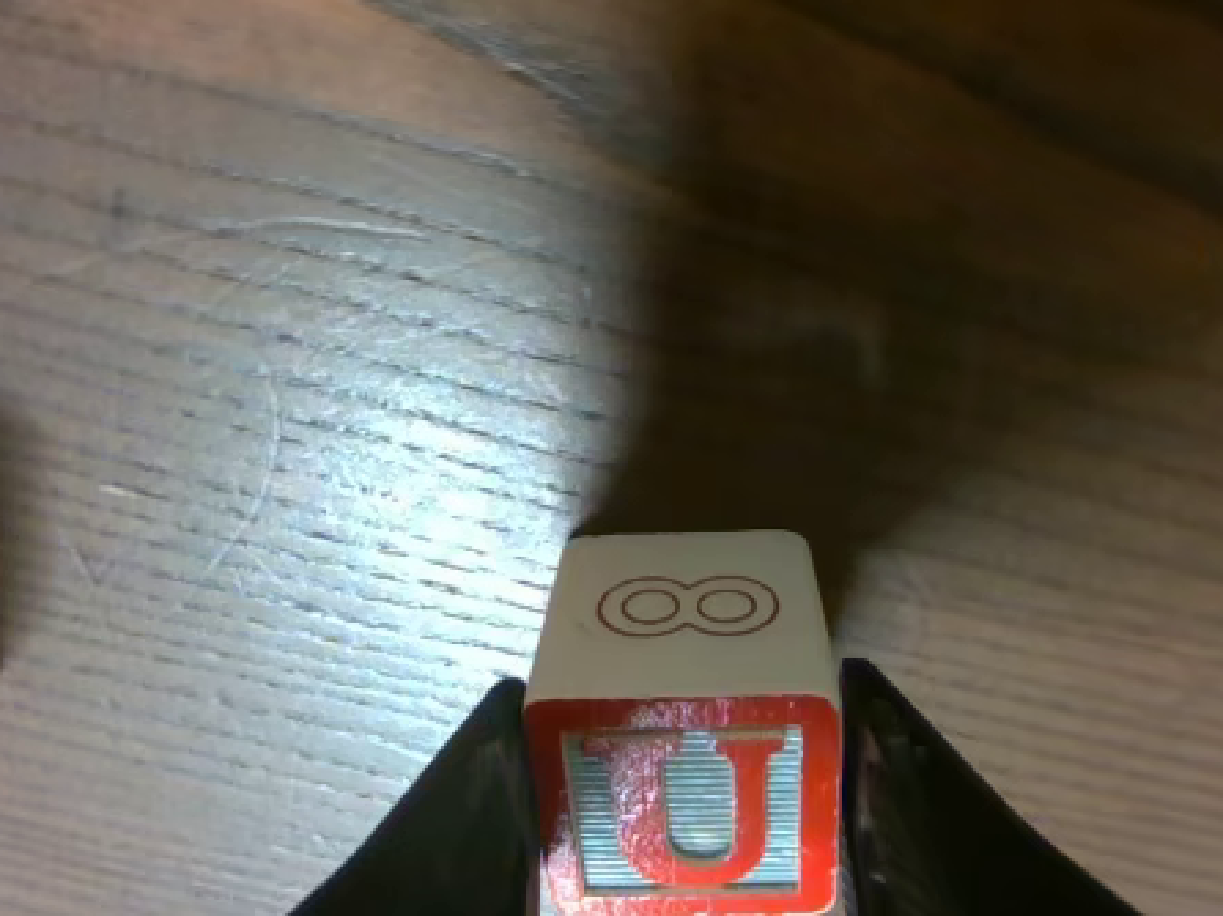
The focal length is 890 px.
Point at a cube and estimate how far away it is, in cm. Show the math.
Pixel: (681, 692)
Edges: (527, 725), (840, 725)
Span in pixels = 840 - 527 = 313 px
Physical span: about 3.0 cm
Distance = focal length * physical span / span in pixels = 890 * 3.0 / 313 = 8.5 cm
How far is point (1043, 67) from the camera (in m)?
0.088
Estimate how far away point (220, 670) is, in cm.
12.0
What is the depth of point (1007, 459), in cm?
10.4
